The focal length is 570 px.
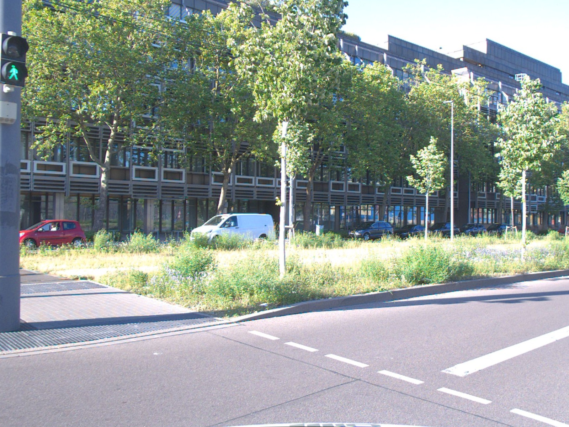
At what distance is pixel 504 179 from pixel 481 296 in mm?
30761

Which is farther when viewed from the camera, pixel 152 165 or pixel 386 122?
pixel 386 122

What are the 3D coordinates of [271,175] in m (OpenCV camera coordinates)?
(-1.32, -3.81, 60.42)

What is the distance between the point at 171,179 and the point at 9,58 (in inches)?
1689

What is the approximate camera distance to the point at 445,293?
11.2m

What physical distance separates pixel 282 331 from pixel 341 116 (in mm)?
44717

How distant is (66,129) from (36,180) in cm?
572

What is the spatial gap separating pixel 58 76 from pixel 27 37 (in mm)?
31435

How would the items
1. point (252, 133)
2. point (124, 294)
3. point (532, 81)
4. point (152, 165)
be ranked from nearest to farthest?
point (124, 294)
point (532, 81)
point (252, 133)
point (152, 165)

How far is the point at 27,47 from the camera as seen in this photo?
6.44 m

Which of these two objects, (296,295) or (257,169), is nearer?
(296,295)

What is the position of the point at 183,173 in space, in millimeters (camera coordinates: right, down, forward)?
(-8642, -3234, 49469)

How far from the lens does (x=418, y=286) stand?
36.1 feet

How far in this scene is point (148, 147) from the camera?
4742cm

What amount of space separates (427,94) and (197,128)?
71.4 ft

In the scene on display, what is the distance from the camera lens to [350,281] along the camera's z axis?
11.0 meters

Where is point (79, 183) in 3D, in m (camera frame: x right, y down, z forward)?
(-15.39, -2.13, 43.75)

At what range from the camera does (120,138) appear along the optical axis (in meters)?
46.8

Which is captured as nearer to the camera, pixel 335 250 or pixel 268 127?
pixel 335 250

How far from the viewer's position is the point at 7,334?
6.67 m

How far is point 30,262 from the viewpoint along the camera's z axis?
15.2 m

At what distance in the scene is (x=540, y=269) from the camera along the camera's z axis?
1559 centimetres

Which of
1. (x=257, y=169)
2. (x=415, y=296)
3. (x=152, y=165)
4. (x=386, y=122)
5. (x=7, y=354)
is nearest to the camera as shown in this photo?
(x=7, y=354)
